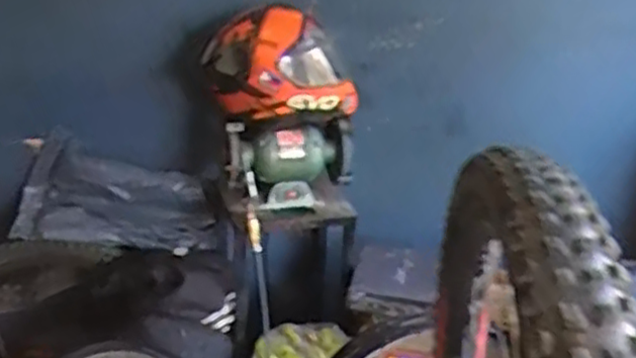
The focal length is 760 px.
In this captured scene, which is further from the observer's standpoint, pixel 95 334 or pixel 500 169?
pixel 95 334

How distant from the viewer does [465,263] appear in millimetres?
860

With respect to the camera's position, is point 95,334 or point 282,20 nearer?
point 282,20

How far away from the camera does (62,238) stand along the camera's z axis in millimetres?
1899

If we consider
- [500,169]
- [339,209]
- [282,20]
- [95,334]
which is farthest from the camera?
[95,334]

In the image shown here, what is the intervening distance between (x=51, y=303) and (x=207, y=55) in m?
0.77

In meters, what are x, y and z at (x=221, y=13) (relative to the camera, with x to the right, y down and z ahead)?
(-0.228, -0.392, 1.808)

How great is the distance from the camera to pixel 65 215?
192.6 cm

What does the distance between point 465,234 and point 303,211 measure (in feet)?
3.33

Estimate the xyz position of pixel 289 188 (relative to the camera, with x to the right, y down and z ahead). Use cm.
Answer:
(-6.7, 2.3, 180.7)

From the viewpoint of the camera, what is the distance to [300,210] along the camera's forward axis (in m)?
1.83

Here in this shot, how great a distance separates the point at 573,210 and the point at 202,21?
4.742ft

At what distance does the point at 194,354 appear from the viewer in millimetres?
1782

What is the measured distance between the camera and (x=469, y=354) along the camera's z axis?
0.90 meters

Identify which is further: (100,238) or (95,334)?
(95,334)

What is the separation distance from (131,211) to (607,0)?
4.448 ft

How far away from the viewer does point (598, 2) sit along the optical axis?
2.04 meters

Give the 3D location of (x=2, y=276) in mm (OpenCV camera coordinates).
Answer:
(-793, 245, 1899)

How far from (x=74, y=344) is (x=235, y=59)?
94.1 cm

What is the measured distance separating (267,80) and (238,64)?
142 millimetres

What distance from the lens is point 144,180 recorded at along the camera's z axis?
76.33 inches

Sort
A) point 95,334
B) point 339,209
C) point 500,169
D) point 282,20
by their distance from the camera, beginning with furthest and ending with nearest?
1. point 95,334
2. point 339,209
3. point 282,20
4. point 500,169

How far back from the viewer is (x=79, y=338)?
6.822 feet
